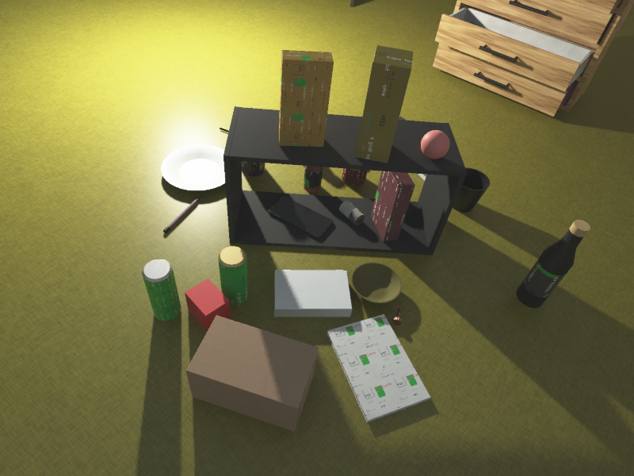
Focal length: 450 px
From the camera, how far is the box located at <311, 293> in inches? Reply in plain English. Depth: 37 inches.
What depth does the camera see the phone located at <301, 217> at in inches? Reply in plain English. I'd estimate 44 inches.
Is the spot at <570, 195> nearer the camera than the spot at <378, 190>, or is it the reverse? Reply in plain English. Should be the spot at <378, 190>.
